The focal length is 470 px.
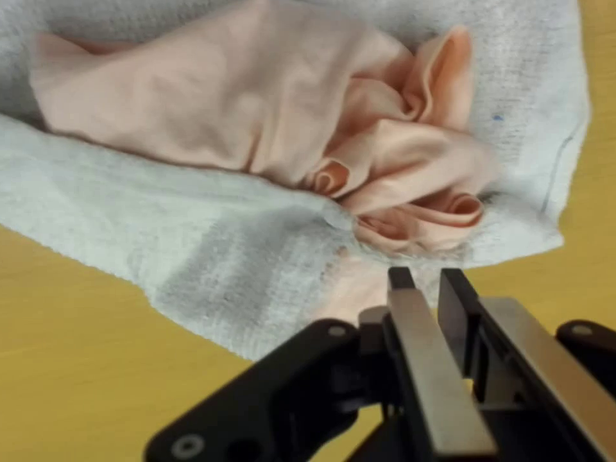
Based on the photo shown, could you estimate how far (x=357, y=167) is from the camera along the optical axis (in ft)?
0.770

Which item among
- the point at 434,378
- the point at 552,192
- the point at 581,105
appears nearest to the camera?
the point at 434,378

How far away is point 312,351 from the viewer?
4.17 inches

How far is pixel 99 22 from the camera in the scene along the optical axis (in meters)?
0.218

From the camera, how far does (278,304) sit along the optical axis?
0.264 metres

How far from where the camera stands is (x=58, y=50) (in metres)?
0.214

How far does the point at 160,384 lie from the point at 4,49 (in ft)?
0.922

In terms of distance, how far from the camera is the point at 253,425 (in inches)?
3.33

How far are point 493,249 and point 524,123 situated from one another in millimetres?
86

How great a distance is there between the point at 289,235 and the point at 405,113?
0.290 feet

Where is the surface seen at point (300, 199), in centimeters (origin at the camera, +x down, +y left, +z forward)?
(-1.6, 0.3, 24.0)

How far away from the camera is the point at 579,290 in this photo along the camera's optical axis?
0.415 metres

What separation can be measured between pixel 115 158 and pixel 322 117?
0.098 m

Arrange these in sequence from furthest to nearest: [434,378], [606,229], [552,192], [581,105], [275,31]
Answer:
[606,229] → [552,192] → [581,105] → [275,31] → [434,378]

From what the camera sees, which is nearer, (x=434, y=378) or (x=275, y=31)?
(x=434, y=378)

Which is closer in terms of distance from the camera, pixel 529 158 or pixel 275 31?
pixel 275 31

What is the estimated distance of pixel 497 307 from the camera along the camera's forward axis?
11.9 centimetres

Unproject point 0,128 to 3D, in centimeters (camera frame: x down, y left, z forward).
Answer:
(-4.5, 13.5, 22.0)

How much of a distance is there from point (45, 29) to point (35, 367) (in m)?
0.261

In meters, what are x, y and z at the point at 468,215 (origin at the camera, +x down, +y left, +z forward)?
(-0.009, -0.091, 0.262)

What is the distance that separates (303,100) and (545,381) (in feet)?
0.566

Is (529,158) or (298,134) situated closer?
(298,134)

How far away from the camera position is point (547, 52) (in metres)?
0.242
